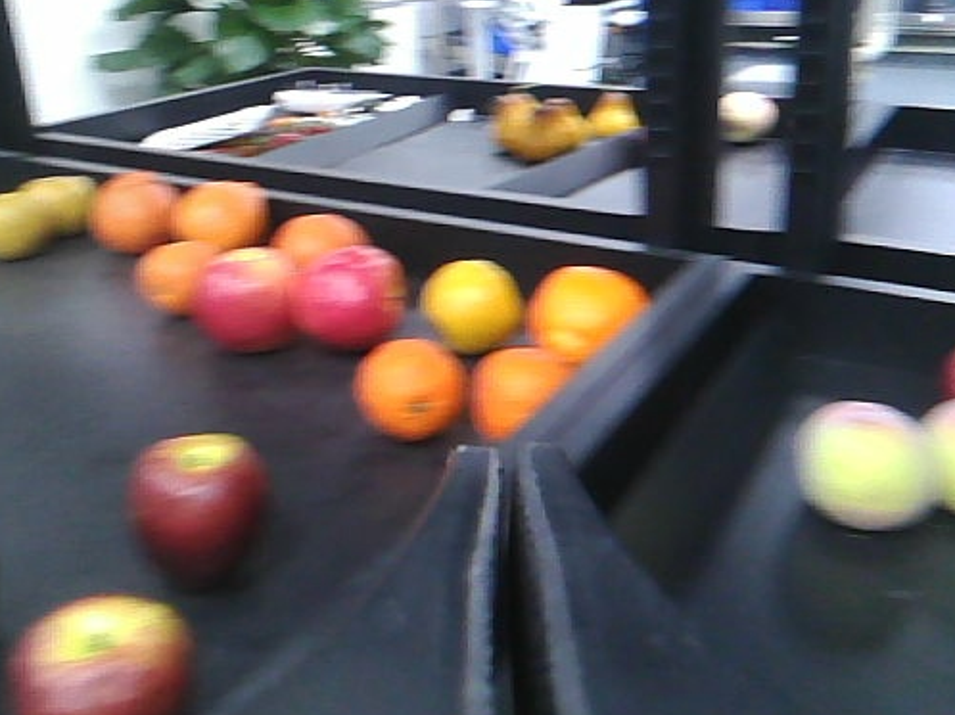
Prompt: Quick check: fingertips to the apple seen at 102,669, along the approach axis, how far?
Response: 8.2 inches

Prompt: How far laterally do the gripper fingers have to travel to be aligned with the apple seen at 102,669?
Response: Left by 6.3 inches

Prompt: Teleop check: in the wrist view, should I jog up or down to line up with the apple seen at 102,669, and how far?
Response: Down by 8.5 inches

